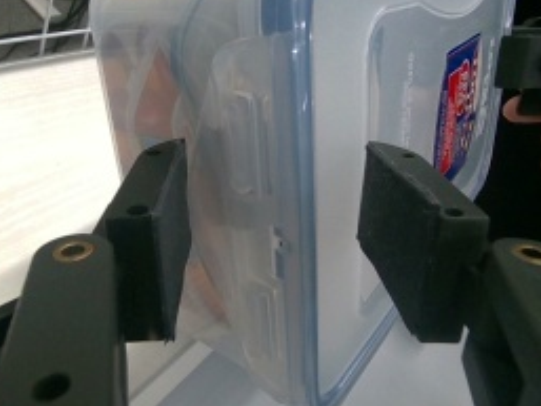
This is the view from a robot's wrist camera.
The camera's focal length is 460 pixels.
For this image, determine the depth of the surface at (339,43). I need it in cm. 10.7cm
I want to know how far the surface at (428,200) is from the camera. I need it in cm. 8.5cm
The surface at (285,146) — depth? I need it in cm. 9.9cm
